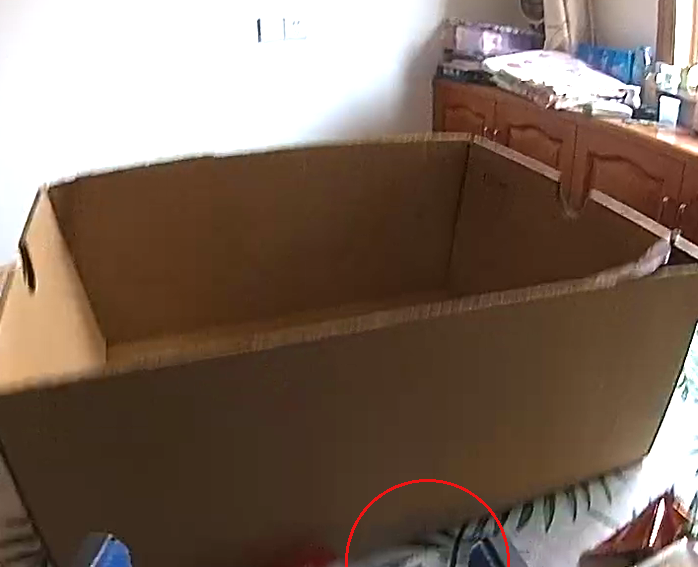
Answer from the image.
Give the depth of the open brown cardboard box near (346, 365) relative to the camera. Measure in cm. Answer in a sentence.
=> It's about 18.8 cm away.
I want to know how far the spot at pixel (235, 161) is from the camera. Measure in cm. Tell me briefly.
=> 37.9 cm, roughly.
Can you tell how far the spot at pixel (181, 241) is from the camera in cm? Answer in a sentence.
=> The spot at pixel (181, 241) sits about 38.6 cm away.
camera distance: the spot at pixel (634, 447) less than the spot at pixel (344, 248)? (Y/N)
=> Y.
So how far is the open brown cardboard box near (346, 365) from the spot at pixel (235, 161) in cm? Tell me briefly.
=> About 22.9 cm.
